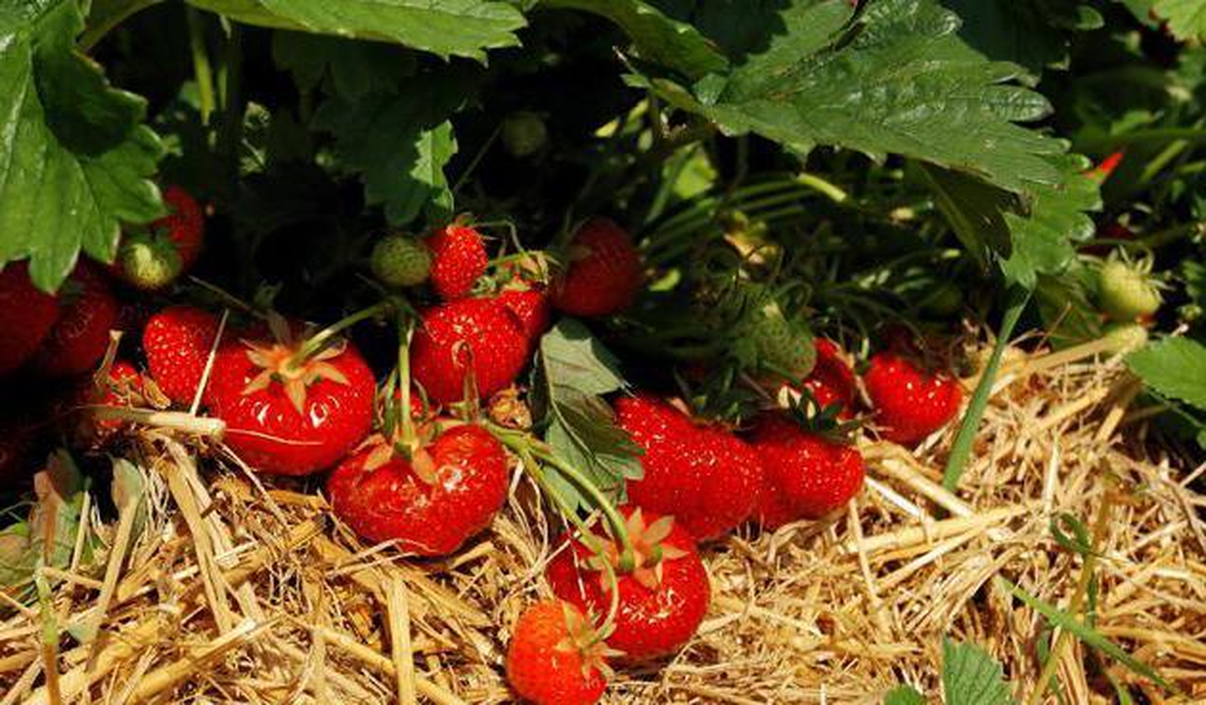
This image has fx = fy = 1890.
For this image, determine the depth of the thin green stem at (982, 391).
485 millimetres.
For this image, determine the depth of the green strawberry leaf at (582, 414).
449 millimetres.
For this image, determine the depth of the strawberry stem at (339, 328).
428 millimetres.
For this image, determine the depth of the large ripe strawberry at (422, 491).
426 millimetres.
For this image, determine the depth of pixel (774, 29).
446 millimetres.
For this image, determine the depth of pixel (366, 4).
392 millimetres.
